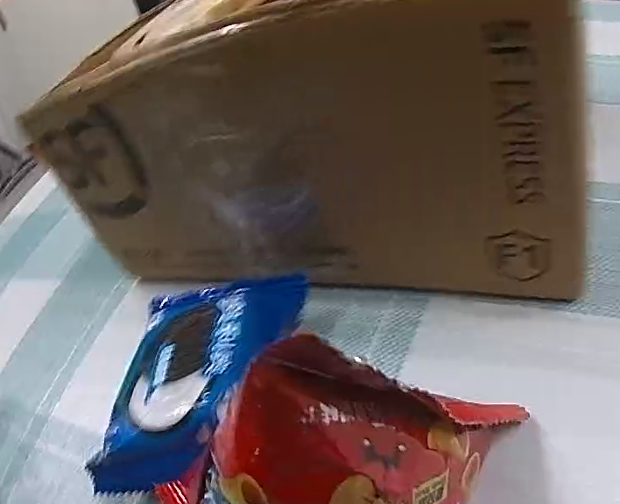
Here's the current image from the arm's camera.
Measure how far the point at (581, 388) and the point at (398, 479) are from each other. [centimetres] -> 7.8 cm or so.
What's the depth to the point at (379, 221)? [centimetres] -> The point at (379, 221) sits about 16.7 cm away.
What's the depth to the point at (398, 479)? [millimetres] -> Looks like 92 mm.
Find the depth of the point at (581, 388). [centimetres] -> The point at (581, 388) sits about 13.8 cm away.
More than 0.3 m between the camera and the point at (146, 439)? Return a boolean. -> False
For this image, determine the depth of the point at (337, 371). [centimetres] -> 10.0 cm or so.
